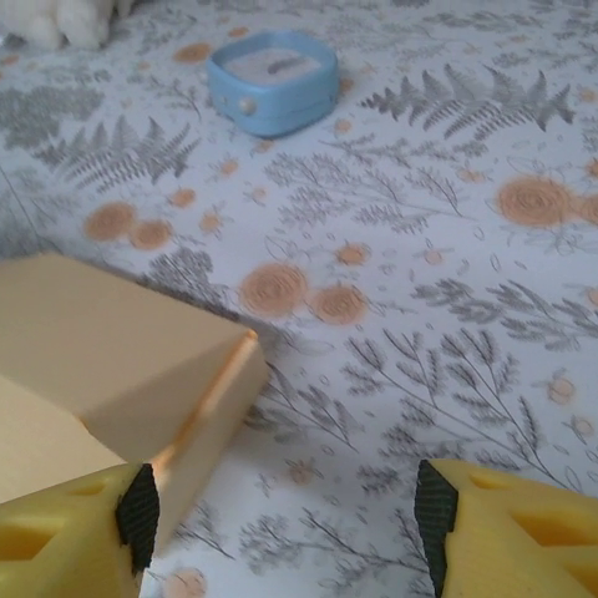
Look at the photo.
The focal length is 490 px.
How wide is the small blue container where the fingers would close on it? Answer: ~9.9 cm
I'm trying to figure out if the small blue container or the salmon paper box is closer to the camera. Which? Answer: the salmon paper box
